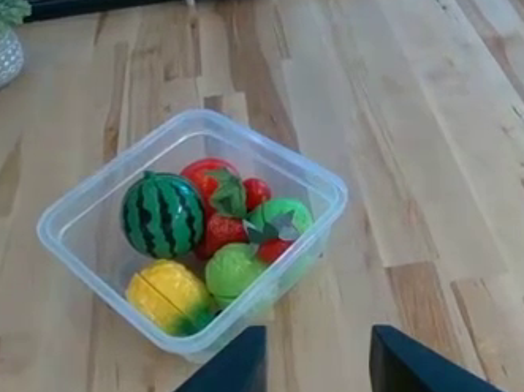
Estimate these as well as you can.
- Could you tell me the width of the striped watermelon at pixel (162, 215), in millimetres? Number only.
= 57
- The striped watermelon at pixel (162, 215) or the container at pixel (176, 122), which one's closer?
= striped watermelon
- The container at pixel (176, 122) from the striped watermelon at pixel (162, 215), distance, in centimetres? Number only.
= 10.5
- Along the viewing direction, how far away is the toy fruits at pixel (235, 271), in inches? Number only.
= 13.9
